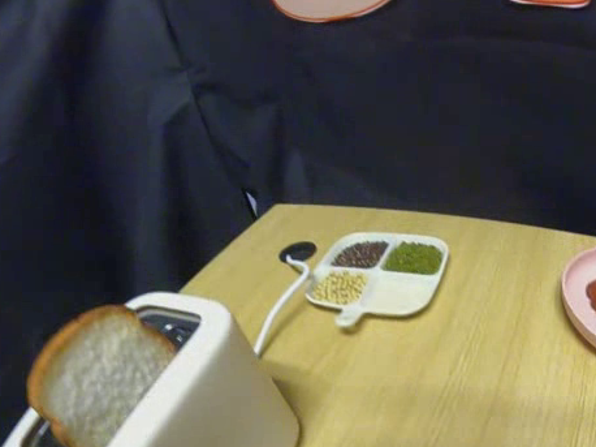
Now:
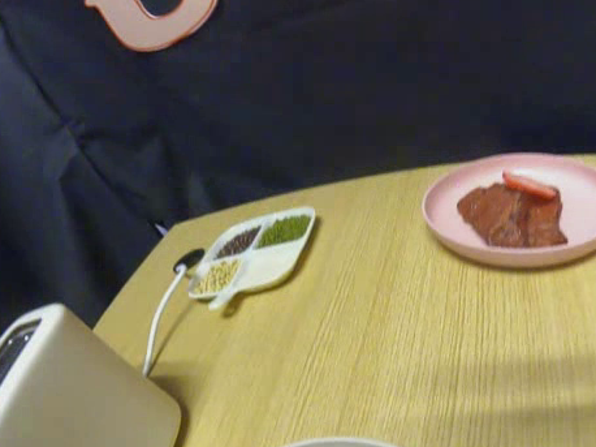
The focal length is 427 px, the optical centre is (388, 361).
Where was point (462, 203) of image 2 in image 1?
[593, 288]
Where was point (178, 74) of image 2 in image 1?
[322, 52]
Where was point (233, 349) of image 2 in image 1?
[355, 373]
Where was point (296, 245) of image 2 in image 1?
[429, 280]
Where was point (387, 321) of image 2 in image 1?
[516, 387]
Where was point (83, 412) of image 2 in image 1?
[232, 429]
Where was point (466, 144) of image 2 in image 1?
[593, 216]
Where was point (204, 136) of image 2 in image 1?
[334, 125]
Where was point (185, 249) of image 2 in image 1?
[292, 238]
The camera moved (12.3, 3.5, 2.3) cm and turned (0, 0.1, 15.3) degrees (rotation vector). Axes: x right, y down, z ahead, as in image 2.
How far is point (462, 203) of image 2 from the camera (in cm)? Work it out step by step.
In image 1: (593, 288)
Lens distortion: too large to triangulate
Estimated depth ≈ 42.5 cm
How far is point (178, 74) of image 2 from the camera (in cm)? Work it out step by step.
In image 1: (322, 52)
Lens distortion: too large to triangulate
Estimated depth ≈ 53.3 cm
